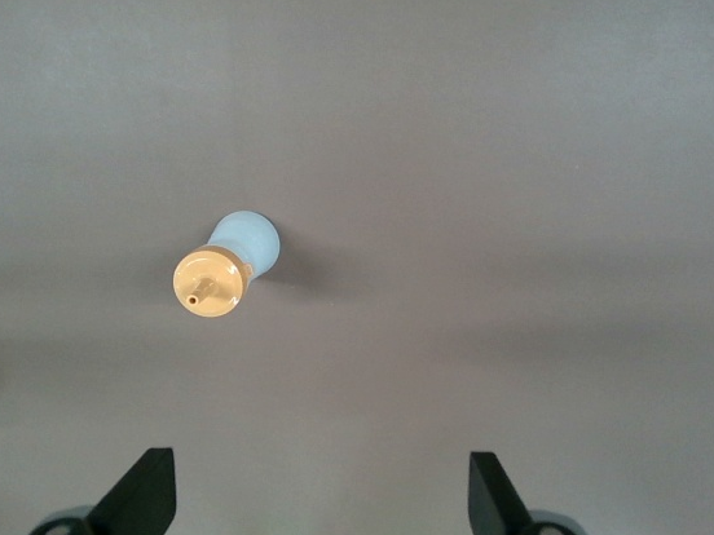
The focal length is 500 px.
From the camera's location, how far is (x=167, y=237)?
530 millimetres

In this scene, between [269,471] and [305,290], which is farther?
[269,471]

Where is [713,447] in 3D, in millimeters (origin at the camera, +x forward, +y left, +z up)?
(577, -419, -213)

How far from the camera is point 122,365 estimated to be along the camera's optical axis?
1.868ft

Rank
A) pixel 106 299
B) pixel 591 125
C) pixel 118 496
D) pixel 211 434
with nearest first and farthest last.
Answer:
pixel 118 496
pixel 591 125
pixel 106 299
pixel 211 434

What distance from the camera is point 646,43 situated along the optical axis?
47.2 centimetres

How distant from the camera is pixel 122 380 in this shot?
57.4 cm

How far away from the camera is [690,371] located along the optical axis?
55.3 centimetres

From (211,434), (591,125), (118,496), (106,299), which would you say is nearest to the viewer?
(118,496)

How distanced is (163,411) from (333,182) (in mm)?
335

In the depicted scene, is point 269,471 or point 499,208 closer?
point 499,208

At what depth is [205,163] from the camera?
0.510 m

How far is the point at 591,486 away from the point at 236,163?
0.557 metres

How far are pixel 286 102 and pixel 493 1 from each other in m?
0.215

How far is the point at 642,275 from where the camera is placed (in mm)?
527

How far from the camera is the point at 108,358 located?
1.862 feet

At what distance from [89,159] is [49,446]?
0.354 m

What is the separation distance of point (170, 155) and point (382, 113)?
0.715 feet

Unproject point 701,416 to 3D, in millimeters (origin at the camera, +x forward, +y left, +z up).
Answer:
(567, -398, -173)

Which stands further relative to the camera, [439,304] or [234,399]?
[234,399]

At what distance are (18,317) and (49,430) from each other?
14.6 centimetres

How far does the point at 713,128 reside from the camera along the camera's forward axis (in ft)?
1.605

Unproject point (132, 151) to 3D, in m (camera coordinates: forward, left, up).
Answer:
(0.509, 0.228, 0.117)
